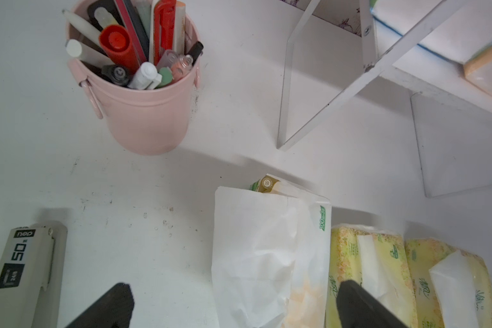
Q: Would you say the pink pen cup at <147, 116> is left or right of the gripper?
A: Looks like left.
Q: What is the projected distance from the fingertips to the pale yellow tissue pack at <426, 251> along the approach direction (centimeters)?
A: 15.2 cm or so.
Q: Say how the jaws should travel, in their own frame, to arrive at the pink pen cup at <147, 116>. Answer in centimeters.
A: It's 7.4 cm left, 4.3 cm up and 11.7 cm forward in the gripper's frame.
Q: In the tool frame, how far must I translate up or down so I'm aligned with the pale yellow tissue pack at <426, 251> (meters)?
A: Move 0.137 m down.
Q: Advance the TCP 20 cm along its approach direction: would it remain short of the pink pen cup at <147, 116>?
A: No
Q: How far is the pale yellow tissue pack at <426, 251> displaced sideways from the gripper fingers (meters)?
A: It comes to 0.256 m right.
